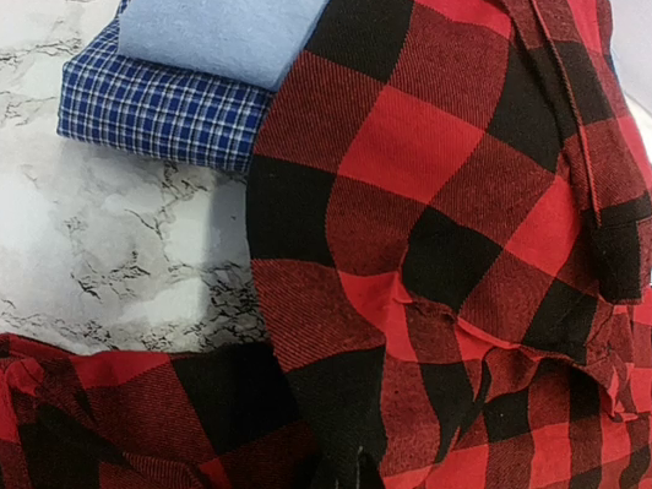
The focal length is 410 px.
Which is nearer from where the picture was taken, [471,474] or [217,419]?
[217,419]

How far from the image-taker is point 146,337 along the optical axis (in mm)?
163

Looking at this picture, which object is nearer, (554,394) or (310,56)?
(310,56)

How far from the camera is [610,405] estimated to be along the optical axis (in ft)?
0.769

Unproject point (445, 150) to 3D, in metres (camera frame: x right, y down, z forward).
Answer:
(0.042, -0.033, 0.138)

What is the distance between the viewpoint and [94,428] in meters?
0.139

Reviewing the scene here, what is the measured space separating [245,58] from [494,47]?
0.288 feet

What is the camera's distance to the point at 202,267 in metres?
0.178

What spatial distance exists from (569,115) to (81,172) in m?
0.213

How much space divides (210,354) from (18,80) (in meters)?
0.172

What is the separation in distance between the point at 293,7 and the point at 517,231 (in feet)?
0.395

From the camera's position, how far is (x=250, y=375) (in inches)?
6.54

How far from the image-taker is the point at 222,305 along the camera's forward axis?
0.581 ft

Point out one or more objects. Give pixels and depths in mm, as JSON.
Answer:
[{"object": "light blue shirt", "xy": [221, 10], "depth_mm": 120}, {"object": "dark blue checked shirt", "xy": [153, 109], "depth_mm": 134}, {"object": "plaid cloth", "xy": [435, 139], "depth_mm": 137}]

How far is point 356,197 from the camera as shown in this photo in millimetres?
148

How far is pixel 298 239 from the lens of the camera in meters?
0.149

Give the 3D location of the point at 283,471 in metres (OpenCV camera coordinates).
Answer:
(-0.019, 0.096, 0.158)

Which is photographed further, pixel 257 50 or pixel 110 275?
pixel 110 275
